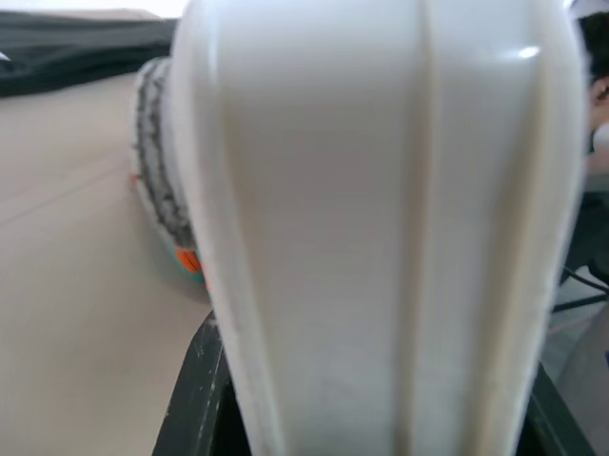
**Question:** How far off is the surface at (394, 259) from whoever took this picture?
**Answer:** ~5.4 cm.

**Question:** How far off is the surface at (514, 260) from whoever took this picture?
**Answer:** ~5.5 cm.

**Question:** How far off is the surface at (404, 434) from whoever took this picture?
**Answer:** ~6.1 cm.

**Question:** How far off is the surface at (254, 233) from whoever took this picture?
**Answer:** ~5.4 cm.

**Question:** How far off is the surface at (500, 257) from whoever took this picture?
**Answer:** ~5.5 cm.

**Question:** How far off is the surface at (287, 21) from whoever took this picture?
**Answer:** ~4.8 cm.

